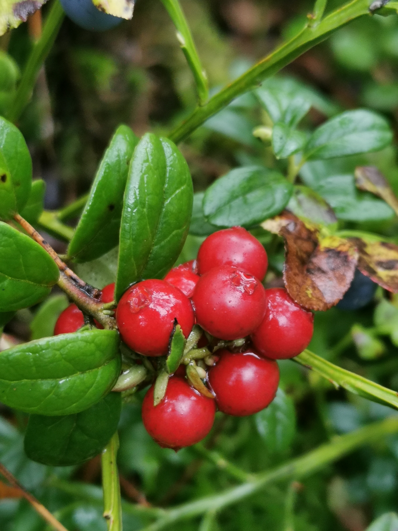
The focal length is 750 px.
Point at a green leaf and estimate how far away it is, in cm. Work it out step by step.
Pixel: (153, 212)
Opposite edges: (117, 300), (166, 139)
Size in pixels = √((166 − 117)² + (300 − 139)²) = 168 px
Actual size ≈ 1.7 cm
Depth = focal length × actual size / size in pixels = 750 × 1.7 / 168 = 7.6 cm
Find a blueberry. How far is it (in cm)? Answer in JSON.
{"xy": [358, 292], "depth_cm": 10.6}
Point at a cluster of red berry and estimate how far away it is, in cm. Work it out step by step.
Pixel: (222, 322)
Opposite edges: (144, 422), (267, 258)
Size in pixels = √((267 − 144)² + (422 − 258)²) = 205 px
Actual size ≈ 2.1 cm
Depth = focal length × actual size / size in pixels = 750 × 2.1 / 205 = 7.7 cm
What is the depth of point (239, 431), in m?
0.143
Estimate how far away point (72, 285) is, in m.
0.080
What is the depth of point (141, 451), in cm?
12.7
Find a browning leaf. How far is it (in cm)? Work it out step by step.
Pixel: (313, 263)
Opposite edges: (282, 213), (339, 300)
Size in pixels = √((339 − 282)² + (300 − 213)²) = 104 px
Actual size ≈ 1.2 cm
Depth = focal length × actual size / size in pixels = 750 × 1.2 / 104 = 8.7 cm
